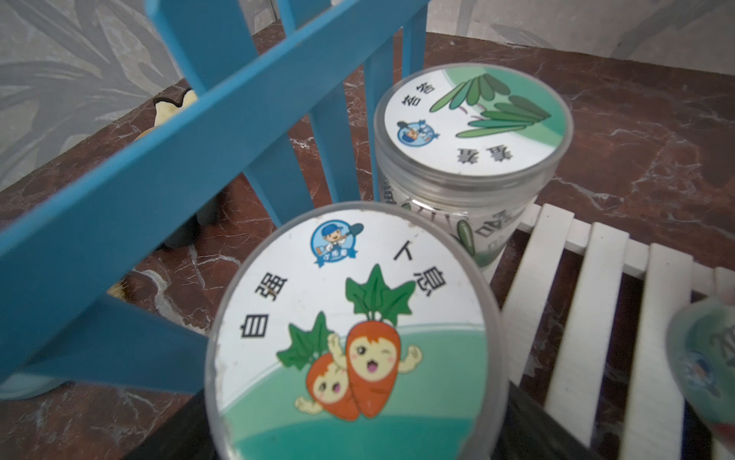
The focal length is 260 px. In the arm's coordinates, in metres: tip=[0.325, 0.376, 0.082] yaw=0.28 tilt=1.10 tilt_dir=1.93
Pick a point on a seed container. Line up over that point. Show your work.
Seed container: at (349, 331)
Going straight down, the gripper lands at: (360, 379)
Gap right in the image ≈ 0.003 m
Gap up in the image ≈ 0.005 m
Image right, in the arm's axes = (cos(yaw), sin(yaw)) = (cos(0.28), sin(0.28)) = (0.961, 0.276)
Image up, in the arm's axes = (-sin(yaw), cos(yaw)) = (-0.276, 0.961)
Move = gap right × image right + gap up × image up = 0.003 × (0.961, 0.276) + 0.005 × (-0.276, 0.961) = (0.002, 0.006) m
Target = tip + move = (0.325, 0.376) + (0.002, 0.006) = (0.327, 0.382) m
Length of the move = √(0.002² + 0.006²) = 0.006 m
Lined up already (within 0.02 m)? 0.006 < 0.02, so yes
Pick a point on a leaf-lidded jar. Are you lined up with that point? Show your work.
Leaf-lidded jar: at (473, 119)
Going straight down, the gripper lands at: (360, 379)
Gap right in the image ≈ 0.055 m
Gap up in the image ≈ 0.090 m
Image right, in the arm's axes = (cos(yaw), sin(yaw)) = (cos(0.28), sin(0.28)) = (0.961, 0.276)
Image up, in the arm's axes = (-sin(yaw), cos(yaw)) = (-0.276, 0.961)
Move = gap right × image right + gap up × image up = 0.055 × (0.961, 0.276) + 0.090 × (-0.276, 0.961) = (0.028, 0.102) m
Target = tip + move = (0.325, 0.376) + (0.028, 0.102) = (0.353, 0.478) m
Length of the move = √(0.028² + 0.102²) = 0.106 m
Lined up (within 0.02 m)? 0.106 ≥ 0.02, so no
